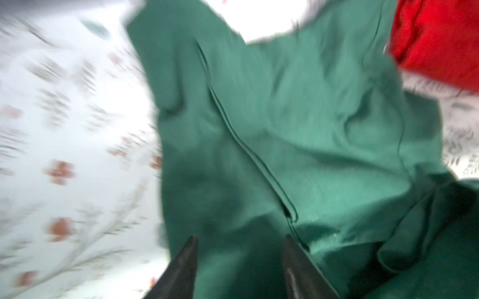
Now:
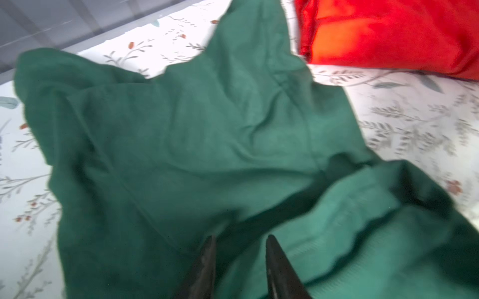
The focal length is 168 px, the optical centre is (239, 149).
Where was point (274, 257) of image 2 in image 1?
on the gripper
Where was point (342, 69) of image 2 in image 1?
[428, 80]
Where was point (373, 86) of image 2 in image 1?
[452, 104]
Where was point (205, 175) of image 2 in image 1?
[305, 152]
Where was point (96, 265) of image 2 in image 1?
[194, 212]
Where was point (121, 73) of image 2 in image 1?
[230, 29]
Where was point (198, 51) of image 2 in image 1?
[290, 26]
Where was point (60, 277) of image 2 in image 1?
[155, 216]
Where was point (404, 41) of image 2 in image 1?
out of view
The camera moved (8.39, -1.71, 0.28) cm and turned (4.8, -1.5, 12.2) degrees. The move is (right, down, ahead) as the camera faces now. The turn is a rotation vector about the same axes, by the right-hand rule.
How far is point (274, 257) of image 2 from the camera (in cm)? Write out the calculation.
Match in image 1: it moves with the camera, so can't triangulate
Depth by eye ≈ 7.6 cm
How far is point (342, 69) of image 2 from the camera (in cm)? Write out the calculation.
Match in image 1: (428, 80)
Lens distortion: small
Without the rotation = (428, 80) rotated by (-4.8, 1.5, -12.2) degrees = (413, 56)
Parallax in x = 413 - 342 = 71 px
Pixels from centre = 413 - 239 = 174 px
Depth = (focal length * move right - pixels from centre * move ahead) / parallax = (168 * 8.39 - 174 * 0.28) / 71 = (1409.52 - 48.72) / 71 = 1360.8 / 71 = 19.2 cm
